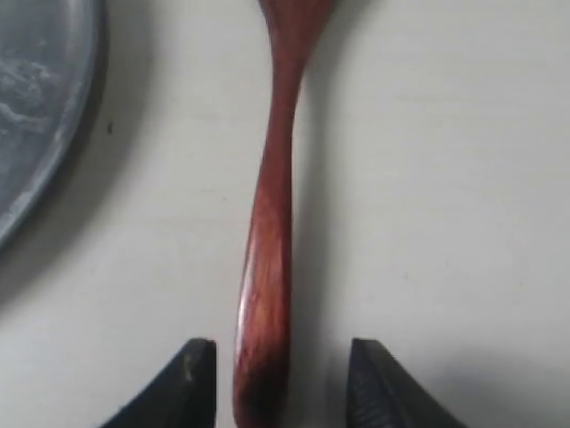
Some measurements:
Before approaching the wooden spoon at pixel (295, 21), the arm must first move 0.1 inches to the right and 3.0 inches up.
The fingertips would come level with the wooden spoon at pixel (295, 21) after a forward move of 3.0 inches.
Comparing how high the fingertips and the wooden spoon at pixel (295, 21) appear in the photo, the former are lower.
